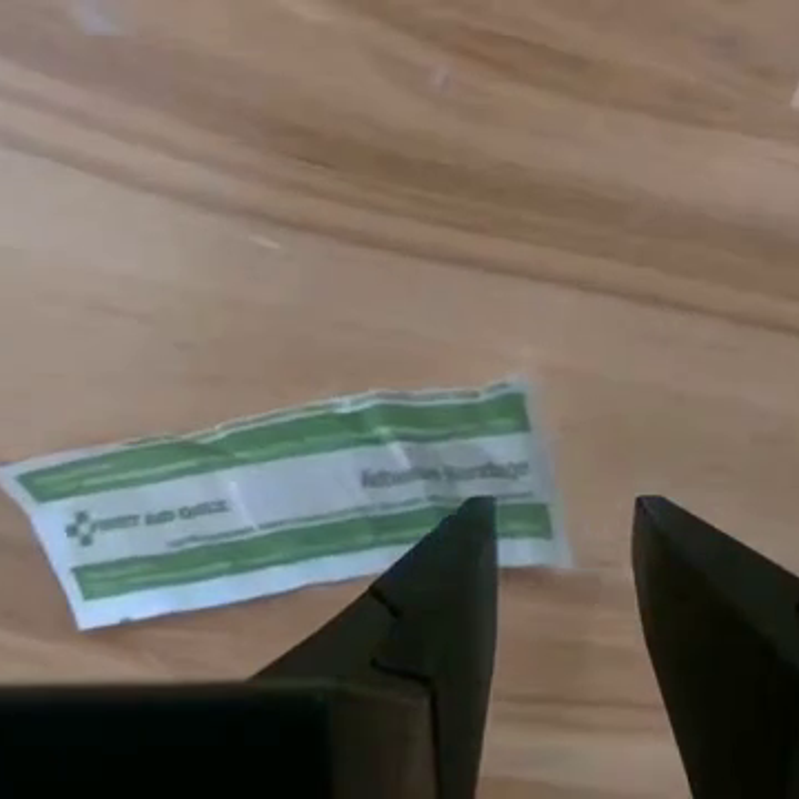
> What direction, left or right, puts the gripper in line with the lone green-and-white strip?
left
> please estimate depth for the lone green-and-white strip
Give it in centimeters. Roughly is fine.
12 centimetres
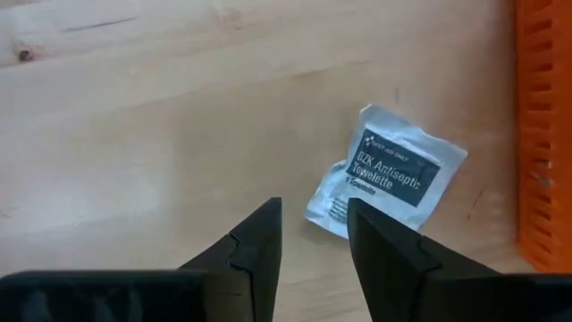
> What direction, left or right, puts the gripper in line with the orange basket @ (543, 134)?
right
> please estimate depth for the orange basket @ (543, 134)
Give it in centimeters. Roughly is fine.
11 centimetres
